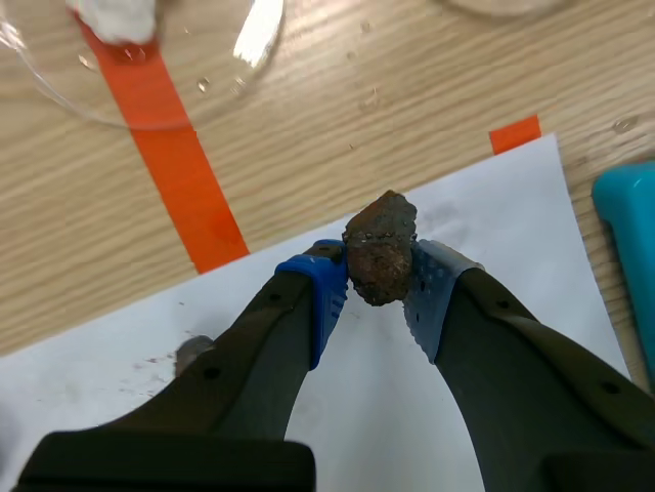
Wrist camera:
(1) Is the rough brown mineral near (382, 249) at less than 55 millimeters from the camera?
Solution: no
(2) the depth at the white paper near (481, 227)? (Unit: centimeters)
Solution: 15.3
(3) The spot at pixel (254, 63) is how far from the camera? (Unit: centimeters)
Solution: 13.8
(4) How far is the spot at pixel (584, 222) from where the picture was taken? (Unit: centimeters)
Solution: 15.7
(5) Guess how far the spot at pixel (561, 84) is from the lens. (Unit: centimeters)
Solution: 14.9
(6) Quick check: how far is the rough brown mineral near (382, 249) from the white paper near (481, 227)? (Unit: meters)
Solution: 0.044
